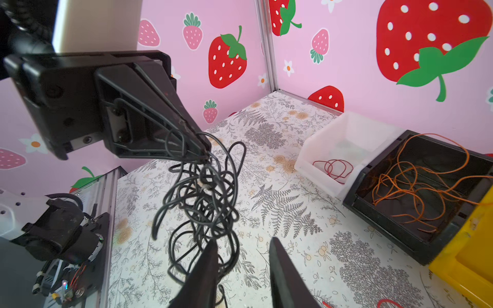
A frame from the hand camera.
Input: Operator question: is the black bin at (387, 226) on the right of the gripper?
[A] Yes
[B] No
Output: [A] Yes
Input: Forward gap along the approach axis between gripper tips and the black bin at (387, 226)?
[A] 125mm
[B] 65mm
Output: [A] 125mm
